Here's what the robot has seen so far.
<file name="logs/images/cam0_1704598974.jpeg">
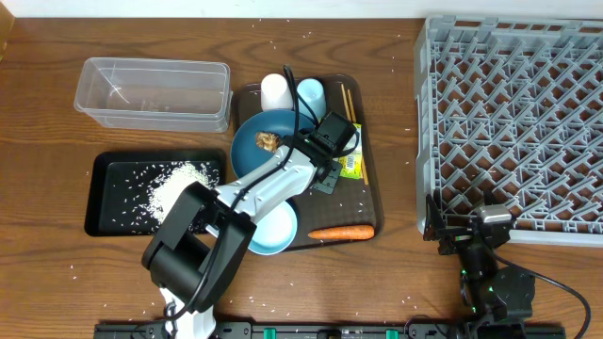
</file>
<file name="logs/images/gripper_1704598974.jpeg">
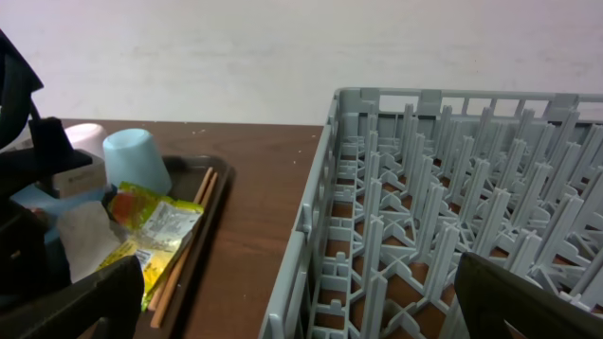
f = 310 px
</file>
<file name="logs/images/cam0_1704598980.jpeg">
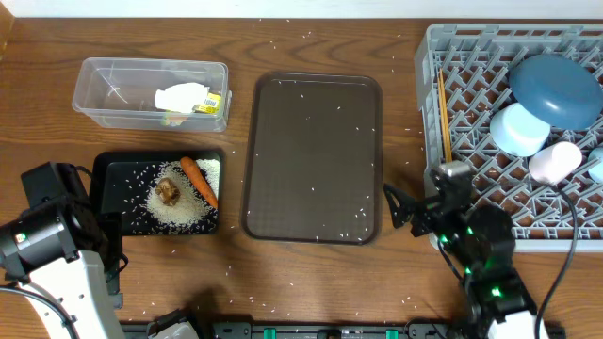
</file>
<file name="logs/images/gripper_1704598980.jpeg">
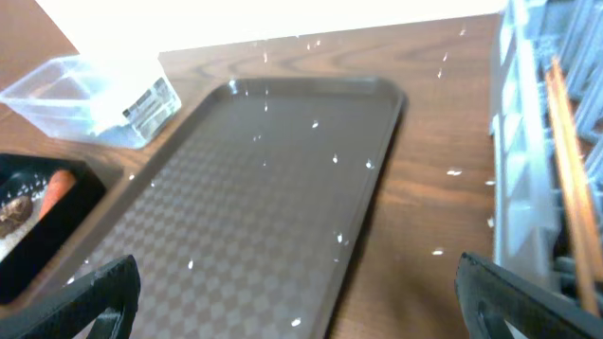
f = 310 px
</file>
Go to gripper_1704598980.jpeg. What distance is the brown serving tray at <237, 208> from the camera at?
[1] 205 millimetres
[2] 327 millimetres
[2] 327 millimetres
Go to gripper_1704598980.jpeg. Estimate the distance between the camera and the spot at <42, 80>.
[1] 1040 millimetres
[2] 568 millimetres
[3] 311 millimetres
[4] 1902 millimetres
[2] 568 millimetres
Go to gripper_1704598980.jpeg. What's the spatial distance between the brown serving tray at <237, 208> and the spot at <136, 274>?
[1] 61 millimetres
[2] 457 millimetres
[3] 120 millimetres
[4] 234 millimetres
[4] 234 millimetres
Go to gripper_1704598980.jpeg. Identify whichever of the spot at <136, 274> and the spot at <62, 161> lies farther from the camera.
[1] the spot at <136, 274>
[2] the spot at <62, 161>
[2] the spot at <62, 161>
